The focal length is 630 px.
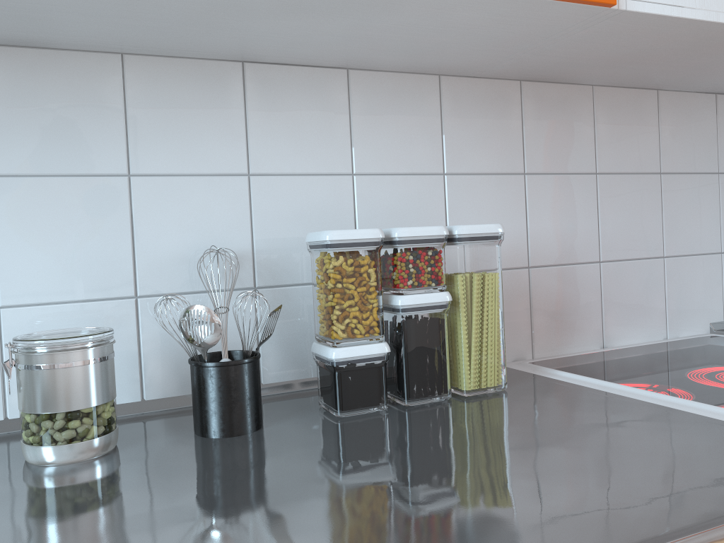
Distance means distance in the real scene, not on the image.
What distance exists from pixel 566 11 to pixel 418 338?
50 centimetres

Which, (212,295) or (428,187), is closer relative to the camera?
(212,295)

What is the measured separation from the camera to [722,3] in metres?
0.96

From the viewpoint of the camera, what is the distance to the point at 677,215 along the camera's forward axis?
1.41 meters

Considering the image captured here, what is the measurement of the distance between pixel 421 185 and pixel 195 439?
23.9 inches

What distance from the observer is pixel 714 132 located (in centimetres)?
146

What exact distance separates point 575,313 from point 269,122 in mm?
739

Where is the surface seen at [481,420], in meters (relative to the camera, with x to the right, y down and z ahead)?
(0.18, 0.20, 0.82)

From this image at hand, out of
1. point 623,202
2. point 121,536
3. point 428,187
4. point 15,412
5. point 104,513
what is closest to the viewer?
point 121,536

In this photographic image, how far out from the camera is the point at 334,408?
87 centimetres

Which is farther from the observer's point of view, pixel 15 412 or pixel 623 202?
pixel 623 202

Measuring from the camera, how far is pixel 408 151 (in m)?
1.14

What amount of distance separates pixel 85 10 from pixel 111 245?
1.09ft

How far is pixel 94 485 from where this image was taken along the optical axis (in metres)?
0.66

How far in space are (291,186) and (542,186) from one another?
53cm

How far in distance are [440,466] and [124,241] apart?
582mm

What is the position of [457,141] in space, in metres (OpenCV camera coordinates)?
(0.22, -0.23, 1.18)

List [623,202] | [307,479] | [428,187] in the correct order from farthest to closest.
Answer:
1. [623,202]
2. [428,187]
3. [307,479]

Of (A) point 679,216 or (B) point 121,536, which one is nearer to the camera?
(B) point 121,536

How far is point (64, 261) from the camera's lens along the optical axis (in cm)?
92

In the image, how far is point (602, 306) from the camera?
133 cm

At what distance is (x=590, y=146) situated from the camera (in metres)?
1.31

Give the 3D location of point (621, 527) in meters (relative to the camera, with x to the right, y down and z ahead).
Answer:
(0.22, 0.21, 0.50)
